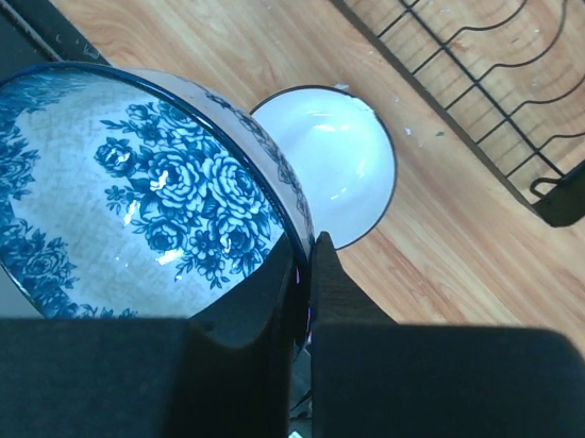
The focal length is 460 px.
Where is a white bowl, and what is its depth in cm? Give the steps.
Pixel: (328, 132)
Edges: (300, 87), (375, 223)
Span in pixels = √((375 - 300)² + (223 - 87)²) = 155 px
True span ≈ 10.4 cm
Distance = focal length × true span / span in pixels = 460 × 10.4 / 155 = 30.9 cm
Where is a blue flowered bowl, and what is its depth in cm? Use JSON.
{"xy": [136, 188], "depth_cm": 18.2}
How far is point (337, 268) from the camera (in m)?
0.11
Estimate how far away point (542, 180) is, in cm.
35.9
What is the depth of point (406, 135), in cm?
36.0
